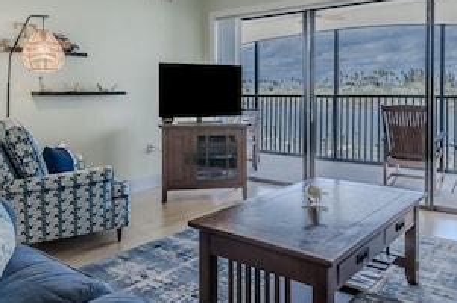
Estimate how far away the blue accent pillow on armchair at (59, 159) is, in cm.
311.5
